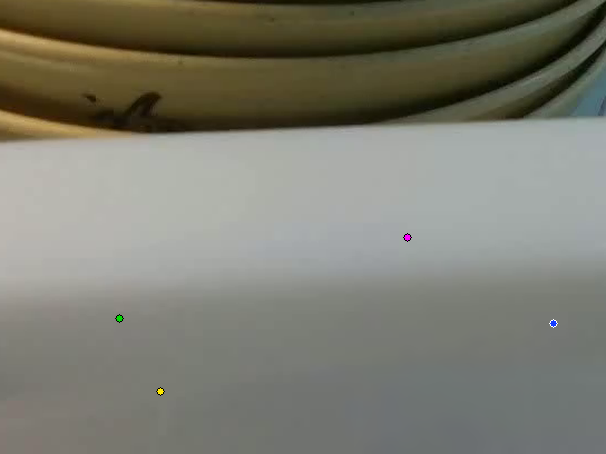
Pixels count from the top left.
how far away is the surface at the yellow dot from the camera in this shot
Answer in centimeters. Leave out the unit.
13.9
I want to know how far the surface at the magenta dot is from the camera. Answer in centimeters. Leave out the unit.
12.6
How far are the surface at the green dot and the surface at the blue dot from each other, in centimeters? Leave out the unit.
5.4
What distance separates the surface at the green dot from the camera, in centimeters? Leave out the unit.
12.9
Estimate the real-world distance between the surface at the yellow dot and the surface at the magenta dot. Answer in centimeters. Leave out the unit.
4.0
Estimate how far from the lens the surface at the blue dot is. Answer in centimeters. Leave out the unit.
12.5
